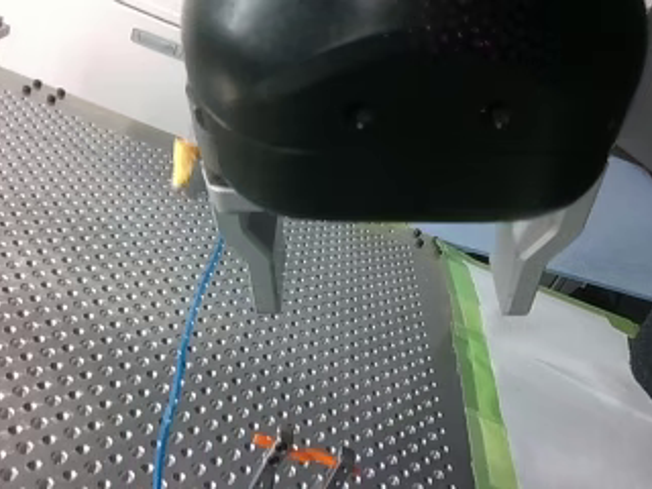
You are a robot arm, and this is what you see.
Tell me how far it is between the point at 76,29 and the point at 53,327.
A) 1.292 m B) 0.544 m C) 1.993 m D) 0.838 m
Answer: D
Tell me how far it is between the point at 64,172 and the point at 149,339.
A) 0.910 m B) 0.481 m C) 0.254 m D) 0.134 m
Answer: C
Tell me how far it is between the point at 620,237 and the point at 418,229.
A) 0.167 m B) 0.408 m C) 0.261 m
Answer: B
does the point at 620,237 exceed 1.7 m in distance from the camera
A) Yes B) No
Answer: B
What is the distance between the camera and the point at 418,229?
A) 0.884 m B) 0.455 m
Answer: A
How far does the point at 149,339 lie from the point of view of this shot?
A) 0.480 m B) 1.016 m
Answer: A
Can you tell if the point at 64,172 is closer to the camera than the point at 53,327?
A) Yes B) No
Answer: B
